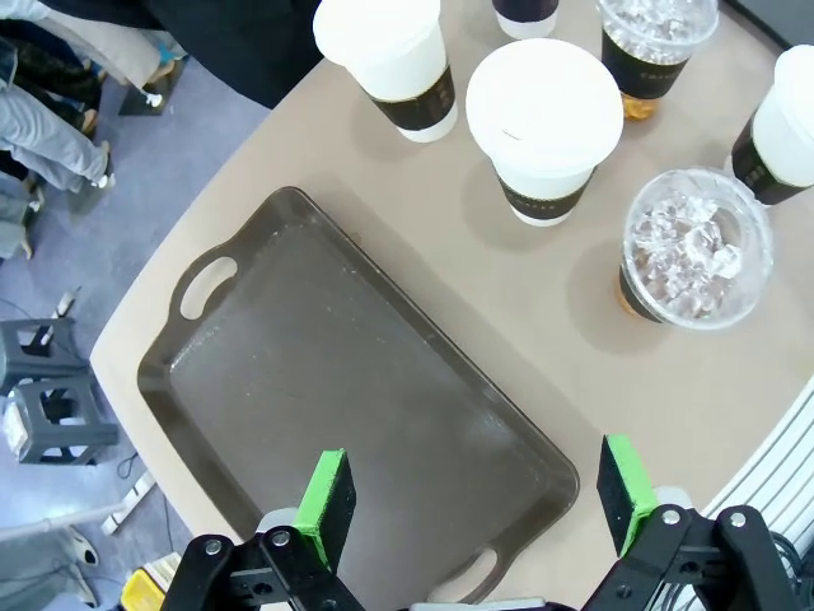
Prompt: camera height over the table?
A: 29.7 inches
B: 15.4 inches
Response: B

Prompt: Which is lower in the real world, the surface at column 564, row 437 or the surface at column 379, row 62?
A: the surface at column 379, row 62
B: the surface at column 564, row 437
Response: B

